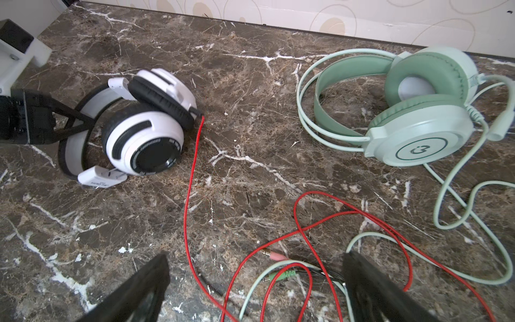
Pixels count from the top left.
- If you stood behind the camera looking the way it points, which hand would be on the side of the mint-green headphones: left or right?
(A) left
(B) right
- B
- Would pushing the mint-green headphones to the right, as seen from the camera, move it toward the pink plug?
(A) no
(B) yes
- A
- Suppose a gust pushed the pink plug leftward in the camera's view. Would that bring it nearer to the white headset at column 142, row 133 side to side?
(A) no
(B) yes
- B
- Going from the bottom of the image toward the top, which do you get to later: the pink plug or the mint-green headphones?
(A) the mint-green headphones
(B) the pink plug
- A
